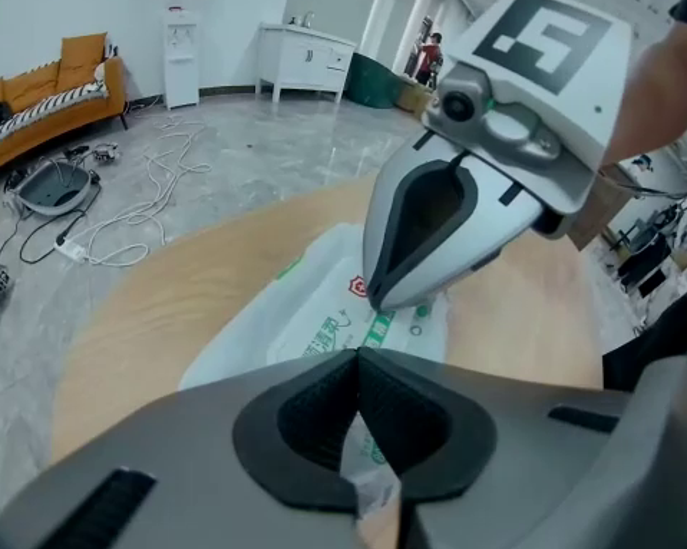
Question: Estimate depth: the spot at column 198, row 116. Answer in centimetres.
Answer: 127.1 centimetres

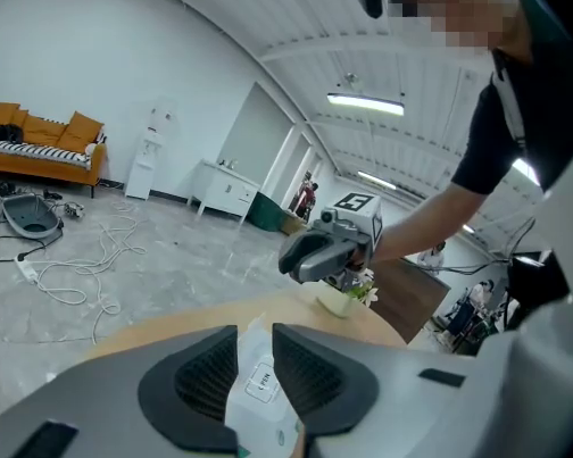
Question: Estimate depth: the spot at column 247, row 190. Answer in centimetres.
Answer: 287.9 centimetres

